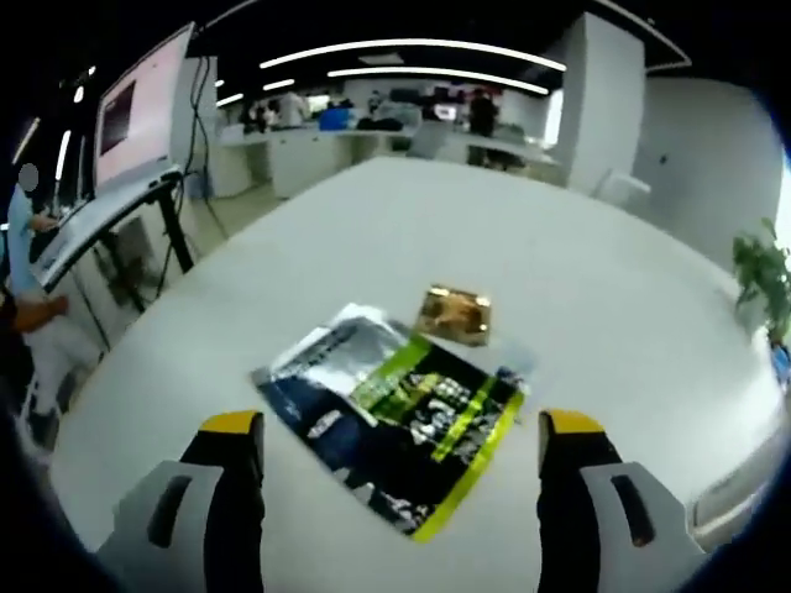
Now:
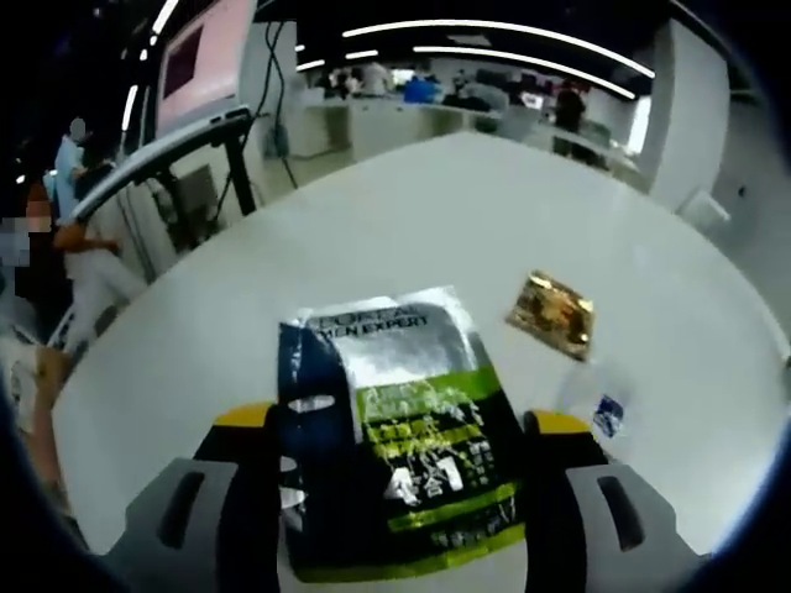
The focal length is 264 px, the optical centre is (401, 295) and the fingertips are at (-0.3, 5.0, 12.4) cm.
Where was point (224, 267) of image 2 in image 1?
[179, 322]
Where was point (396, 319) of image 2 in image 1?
[337, 339]
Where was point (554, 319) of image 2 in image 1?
[453, 319]
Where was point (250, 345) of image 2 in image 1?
[218, 386]
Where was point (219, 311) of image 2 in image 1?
[185, 362]
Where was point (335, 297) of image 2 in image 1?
[281, 333]
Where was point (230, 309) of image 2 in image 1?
[194, 359]
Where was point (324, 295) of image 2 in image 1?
[271, 333]
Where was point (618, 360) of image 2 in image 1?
[519, 337]
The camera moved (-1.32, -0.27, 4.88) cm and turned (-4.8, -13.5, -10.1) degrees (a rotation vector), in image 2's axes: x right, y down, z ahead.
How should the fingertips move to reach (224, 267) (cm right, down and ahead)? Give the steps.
Match in image 1: (179, 322)
Lens distortion: too large to triangulate
Depth by eye ≈ 20.4 cm
Right of the camera ≈ -16.5 cm
Down from the camera ≈ -2.6 cm
From the fingertips = (right, down, depth) - fingertips = (-16.5, -2.6, 20.4) - (-0.3, 5.0, 12.4) = (-16.2, -7.6, 8.0) cm
Between the fingers? no
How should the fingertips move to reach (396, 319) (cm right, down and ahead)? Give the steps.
Match in image 1: (337, 339)
Lens distortion: too large to triangulate
Depth by eye ≈ 16.2 cm
Right of the camera = (x - centre x) * depth / focal length = (396 - 401) * 16.2 / 264 = -0.3 cm
Down from the camera = (y - centre y) * depth / focal length = (319 - 295) * 16.2 / 264 = 1.5 cm
From the fingertips = (right, down, depth) - fingertips = (-0.3, 1.5, 16.2) - (-0.3, 5.0, 12.4) = (0.0, -3.5, 3.8) cm
Between the fingers? no
